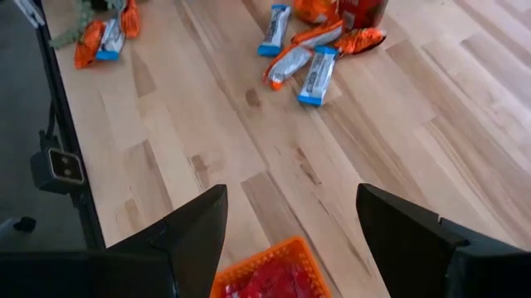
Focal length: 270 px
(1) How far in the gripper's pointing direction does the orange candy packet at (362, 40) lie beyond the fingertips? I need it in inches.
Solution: 11.8 inches.
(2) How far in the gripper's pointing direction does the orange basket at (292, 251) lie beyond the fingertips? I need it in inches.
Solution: 4.9 inches.
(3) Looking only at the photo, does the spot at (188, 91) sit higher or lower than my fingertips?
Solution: Higher.
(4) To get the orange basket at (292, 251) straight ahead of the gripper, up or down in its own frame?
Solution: Down.
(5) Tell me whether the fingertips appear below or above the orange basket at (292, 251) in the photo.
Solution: Above.
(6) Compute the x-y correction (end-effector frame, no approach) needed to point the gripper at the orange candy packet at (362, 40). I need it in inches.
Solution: Right 4.5 inches and up 2.6 inches.
